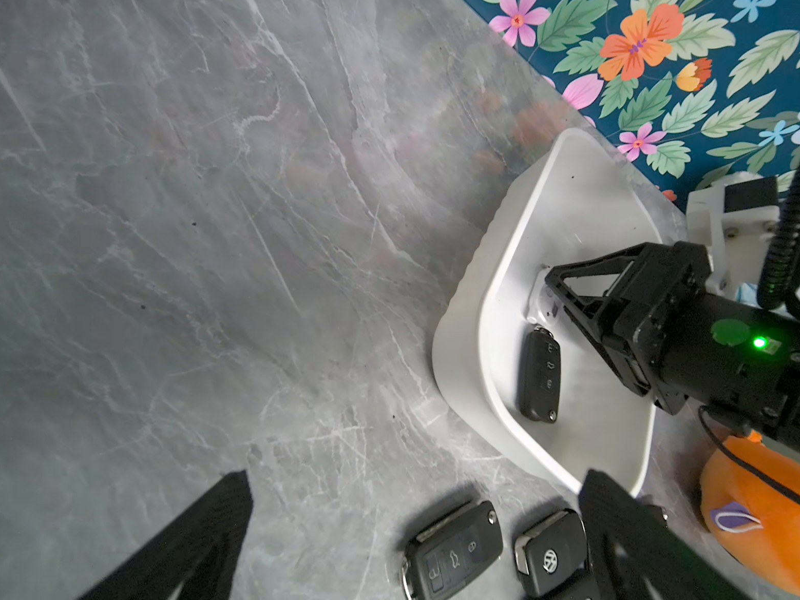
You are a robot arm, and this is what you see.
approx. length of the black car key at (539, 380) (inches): 2.7
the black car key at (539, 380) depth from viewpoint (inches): 10.2
